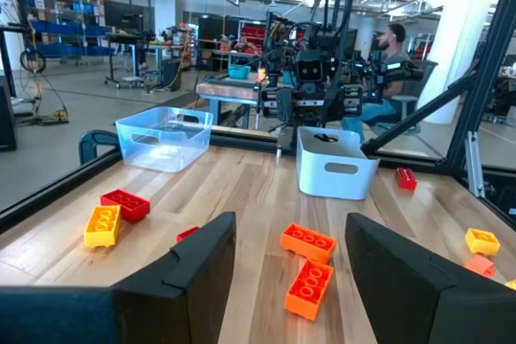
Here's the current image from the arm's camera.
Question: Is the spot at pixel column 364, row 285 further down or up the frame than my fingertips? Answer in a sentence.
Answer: The spot at pixel column 364, row 285 is further down in the frame.

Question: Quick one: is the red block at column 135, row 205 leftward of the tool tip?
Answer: Yes.

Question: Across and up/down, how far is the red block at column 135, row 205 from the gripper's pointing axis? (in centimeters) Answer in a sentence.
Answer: In the gripper frame, pointing the fingers straight at the red block at column 135, row 205 calls for a shift of 19.7 cm to the left and 13.3 cm down.

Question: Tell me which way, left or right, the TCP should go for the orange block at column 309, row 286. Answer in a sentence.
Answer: The side of the gripper that the orange block at column 309, row 286 is on is the right.

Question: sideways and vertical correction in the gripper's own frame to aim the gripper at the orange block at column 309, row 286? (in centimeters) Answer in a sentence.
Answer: Aligning the claw with the orange block at column 309, row 286 in the gripper frame takes 3.1 cm to the right and 16.0 cm down.

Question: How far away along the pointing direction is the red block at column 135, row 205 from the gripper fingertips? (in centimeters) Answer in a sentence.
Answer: The approach depth from the fingertips to the red block at column 135, row 205 is about 29.3 cm.

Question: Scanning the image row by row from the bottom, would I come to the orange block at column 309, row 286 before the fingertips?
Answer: Yes.

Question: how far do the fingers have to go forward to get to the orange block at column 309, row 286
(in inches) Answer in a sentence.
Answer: To be level with the orange block at column 309, row 286, the gripper must still advance 6.4 in.

